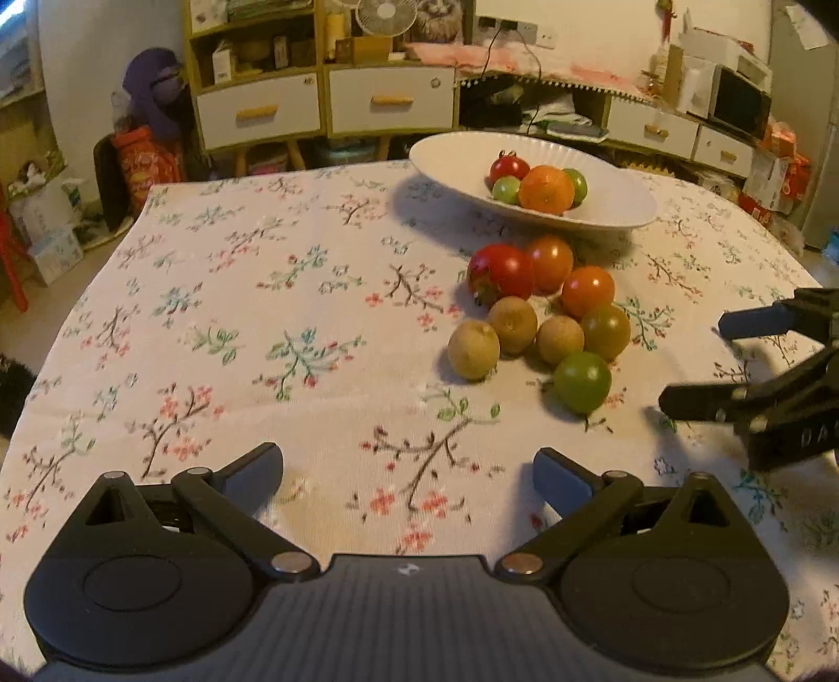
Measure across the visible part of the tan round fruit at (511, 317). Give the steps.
Real size ~ 2.7 cm
Opposite edges: (502, 298), (526, 349)
Size in pixels = sqrt((526 - 502)**2 + (349 - 298)**2) = 56 px
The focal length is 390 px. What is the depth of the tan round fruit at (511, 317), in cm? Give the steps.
Depth = focal length * real size / size in pixels = 390 * 2.7 / 56 = 18.8 cm
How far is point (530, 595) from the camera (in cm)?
5.1
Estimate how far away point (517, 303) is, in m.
0.185
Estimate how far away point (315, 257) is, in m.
0.247
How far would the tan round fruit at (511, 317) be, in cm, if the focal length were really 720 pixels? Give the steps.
Depth = focal length * real size / size in pixels = 720 * 2.7 / 56 = 34.7 cm
